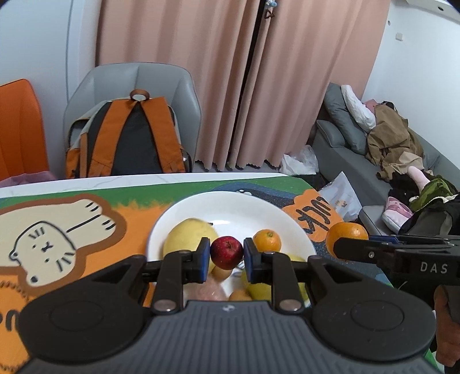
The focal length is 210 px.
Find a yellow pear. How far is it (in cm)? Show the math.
Position in the image: (190, 236)
Opposite edges: (162, 248), (211, 225)
Size in pixels = sqrt((211 - 162)**2 + (248 - 225)**2) = 54 px
Physical size ~ 5.8 cm
Distance = focal length * physical size / size in pixels = 210 * 5.8 / 54 = 22.6 cm
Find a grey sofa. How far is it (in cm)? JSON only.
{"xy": [339, 127], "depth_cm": 173.1}
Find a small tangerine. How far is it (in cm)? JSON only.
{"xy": [266, 239], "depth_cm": 26.1}
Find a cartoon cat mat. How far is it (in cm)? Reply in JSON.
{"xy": [57, 236], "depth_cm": 23.0}
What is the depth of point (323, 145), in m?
1.809
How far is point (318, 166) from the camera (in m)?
1.867
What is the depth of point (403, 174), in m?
1.304
